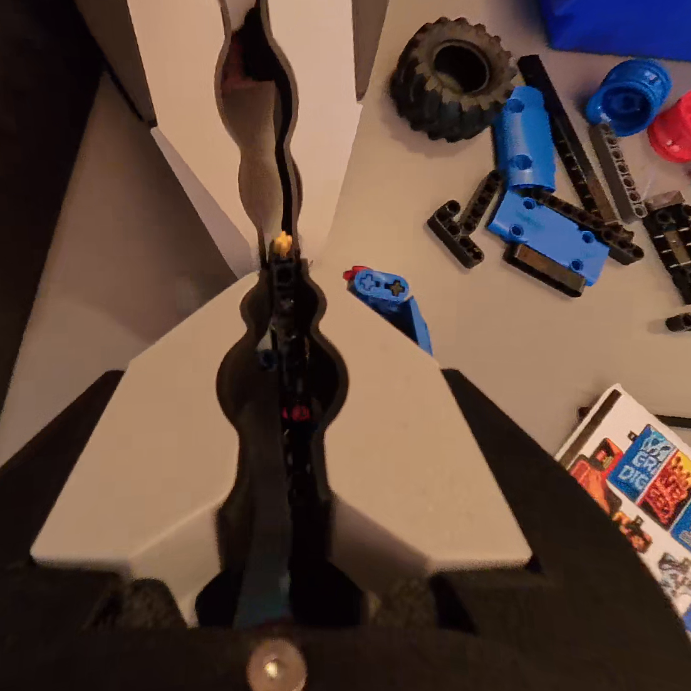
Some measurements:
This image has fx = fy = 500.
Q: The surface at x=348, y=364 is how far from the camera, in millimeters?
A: 97 mm
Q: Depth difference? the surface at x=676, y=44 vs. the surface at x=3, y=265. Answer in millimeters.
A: 120 mm
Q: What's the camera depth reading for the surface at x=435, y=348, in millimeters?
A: 231 mm
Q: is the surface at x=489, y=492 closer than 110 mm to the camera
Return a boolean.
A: True
